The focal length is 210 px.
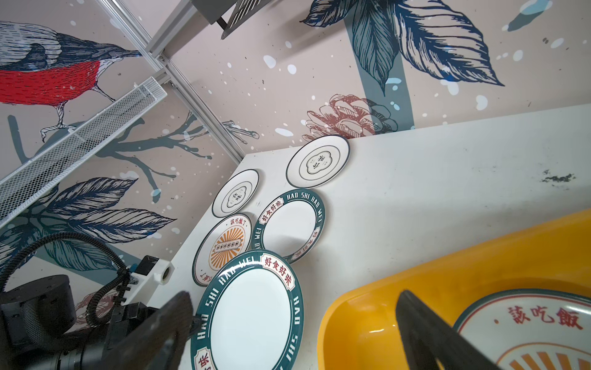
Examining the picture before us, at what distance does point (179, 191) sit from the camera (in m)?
0.704

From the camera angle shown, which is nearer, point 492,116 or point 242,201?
point 492,116

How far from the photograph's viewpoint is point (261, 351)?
0.890 ft

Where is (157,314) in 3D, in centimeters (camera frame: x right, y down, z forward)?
(-5.1, 4.6, 7.7)

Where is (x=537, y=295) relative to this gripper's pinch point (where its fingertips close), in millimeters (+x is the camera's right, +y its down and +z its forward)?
(231, 49, 101)

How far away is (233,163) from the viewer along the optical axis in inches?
34.04

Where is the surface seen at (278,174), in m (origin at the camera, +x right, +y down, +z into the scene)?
(-0.045, -0.025, 0.619)

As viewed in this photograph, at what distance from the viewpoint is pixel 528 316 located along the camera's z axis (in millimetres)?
194

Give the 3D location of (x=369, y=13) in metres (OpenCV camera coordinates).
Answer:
(0.135, -0.282, 0.369)

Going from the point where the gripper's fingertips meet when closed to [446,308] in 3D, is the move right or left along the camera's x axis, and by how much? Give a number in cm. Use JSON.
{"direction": "right", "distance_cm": 17.6}

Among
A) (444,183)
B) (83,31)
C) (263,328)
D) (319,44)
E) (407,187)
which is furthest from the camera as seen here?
(83,31)

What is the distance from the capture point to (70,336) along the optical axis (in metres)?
0.263

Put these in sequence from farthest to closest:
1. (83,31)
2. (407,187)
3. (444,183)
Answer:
(83,31), (407,187), (444,183)

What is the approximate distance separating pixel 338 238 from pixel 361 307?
14.1 cm

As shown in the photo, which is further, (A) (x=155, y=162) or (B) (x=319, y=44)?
(A) (x=155, y=162)

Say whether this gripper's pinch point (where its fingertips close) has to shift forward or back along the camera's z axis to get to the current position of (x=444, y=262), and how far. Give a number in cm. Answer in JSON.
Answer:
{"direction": "forward", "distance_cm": 11.9}

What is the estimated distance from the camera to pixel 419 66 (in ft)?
1.285

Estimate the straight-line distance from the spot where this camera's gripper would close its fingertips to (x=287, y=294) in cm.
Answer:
22.2

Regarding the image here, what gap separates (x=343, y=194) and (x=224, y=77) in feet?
1.564

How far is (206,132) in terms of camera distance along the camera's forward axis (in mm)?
774

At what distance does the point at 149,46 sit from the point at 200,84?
6.06 inches

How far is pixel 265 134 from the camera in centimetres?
71.7

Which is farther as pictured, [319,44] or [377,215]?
[319,44]

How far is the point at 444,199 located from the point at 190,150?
73.6cm

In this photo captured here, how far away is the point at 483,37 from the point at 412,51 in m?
0.099

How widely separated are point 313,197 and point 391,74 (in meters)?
0.285

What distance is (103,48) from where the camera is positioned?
551mm
